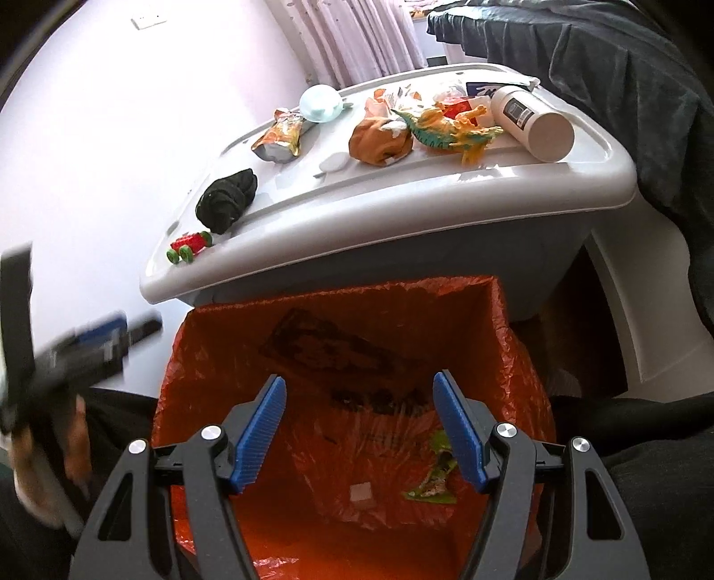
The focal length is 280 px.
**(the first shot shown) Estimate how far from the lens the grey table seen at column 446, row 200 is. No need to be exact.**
Approx. 18 cm.

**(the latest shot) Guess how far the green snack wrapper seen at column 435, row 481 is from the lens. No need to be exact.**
Approx. 36 cm.

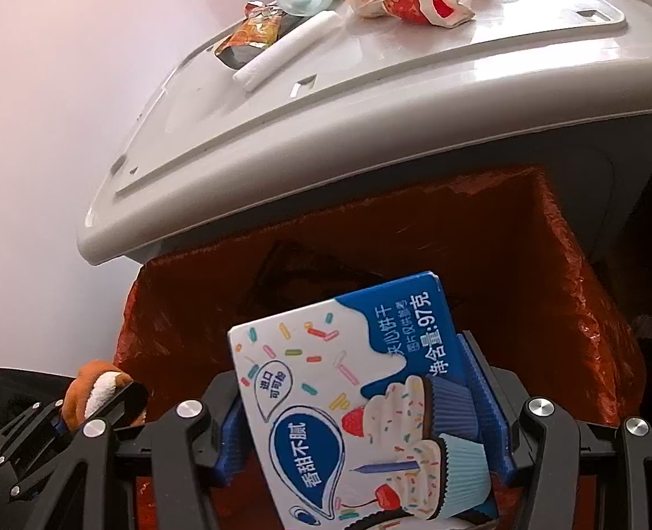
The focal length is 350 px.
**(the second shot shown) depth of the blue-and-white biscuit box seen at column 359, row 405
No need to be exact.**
Approx. 8 cm.

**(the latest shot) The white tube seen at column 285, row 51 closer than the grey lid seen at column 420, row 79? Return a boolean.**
False

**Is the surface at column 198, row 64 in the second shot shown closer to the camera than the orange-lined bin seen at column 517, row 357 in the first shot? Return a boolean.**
False

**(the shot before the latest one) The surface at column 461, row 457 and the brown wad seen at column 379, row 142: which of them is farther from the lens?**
The brown wad seen at column 379, row 142.

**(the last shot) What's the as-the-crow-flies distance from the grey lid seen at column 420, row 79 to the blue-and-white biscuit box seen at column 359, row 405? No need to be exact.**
Approx. 19 cm.

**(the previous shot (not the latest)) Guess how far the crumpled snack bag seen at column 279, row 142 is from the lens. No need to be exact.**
Approx. 31 cm.

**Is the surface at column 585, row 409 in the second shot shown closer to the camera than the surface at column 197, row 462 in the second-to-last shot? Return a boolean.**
False

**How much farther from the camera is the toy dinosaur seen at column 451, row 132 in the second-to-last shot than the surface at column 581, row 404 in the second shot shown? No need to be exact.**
6 cm.

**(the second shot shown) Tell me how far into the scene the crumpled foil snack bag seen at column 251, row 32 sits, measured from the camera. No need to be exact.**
Approx. 30 cm.

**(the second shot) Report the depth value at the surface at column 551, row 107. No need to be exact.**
Approx. 14 cm.

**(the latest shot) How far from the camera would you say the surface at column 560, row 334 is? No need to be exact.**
Approx. 15 cm.

